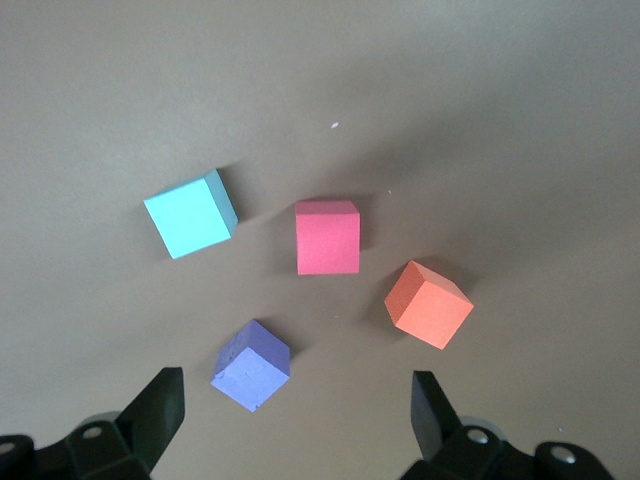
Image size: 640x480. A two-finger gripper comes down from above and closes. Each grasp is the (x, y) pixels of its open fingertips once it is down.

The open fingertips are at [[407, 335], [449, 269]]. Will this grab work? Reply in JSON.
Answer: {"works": true}

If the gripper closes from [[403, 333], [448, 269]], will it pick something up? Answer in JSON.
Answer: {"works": true}

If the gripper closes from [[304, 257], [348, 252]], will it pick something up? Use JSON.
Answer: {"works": false, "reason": "too_narrow"}

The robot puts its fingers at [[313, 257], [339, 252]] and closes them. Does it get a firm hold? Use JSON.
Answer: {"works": false, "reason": "too_narrow"}

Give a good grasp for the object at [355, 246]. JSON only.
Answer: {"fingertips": [[285, 236], [363, 233]]}

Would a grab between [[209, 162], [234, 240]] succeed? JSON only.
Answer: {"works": true}

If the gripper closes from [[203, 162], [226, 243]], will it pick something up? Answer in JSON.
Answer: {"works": true}

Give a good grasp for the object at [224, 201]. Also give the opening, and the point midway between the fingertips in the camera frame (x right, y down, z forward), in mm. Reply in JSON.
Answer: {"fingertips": [[154, 227], [239, 197]], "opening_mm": 89, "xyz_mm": [-123, -31, 376]}

